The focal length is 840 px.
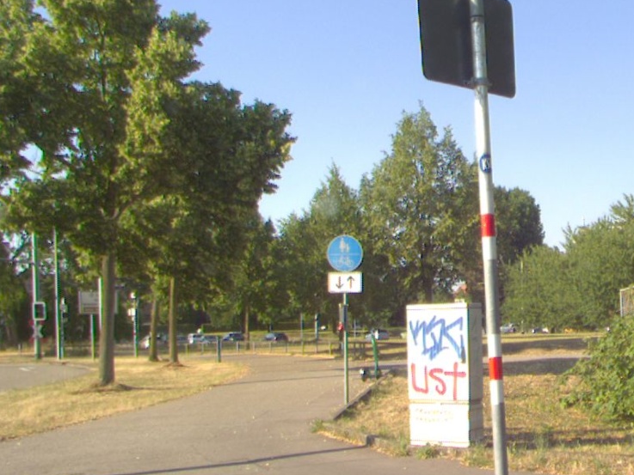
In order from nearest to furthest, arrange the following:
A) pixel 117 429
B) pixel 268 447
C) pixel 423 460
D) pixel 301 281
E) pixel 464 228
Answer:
pixel 423 460
pixel 268 447
pixel 117 429
pixel 464 228
pixel 301 281

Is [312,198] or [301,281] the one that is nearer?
[301,281]

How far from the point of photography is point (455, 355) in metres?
8.60

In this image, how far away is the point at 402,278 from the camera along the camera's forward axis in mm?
33074

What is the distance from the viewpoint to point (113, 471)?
9.33 m

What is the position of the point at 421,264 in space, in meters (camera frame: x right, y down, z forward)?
(3.73, 0.89, 30.23)

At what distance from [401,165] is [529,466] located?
23655 mm

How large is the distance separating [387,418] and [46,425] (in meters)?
5.34

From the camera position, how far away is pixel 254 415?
14.1m

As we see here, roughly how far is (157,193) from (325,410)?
37.0ft

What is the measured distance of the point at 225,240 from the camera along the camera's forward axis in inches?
1222

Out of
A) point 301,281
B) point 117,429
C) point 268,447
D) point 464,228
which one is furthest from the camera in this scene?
point 301,281

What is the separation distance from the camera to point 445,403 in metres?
8.65

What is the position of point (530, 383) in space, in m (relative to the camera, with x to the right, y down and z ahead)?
(4.59, 3.03, 17.80)

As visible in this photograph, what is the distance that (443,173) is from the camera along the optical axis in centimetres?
3089

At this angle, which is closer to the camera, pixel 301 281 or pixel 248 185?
pixel 248 185

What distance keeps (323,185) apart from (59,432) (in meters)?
31.3

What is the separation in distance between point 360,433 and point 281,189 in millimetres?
10641

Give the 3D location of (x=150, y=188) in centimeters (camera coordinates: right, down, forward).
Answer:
(-370, -102, 2129)

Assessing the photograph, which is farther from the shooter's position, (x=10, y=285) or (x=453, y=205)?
(x=10, y=285)

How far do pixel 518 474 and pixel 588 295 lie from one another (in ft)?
176

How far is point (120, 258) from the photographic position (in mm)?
23383

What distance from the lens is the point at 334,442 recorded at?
10.2m
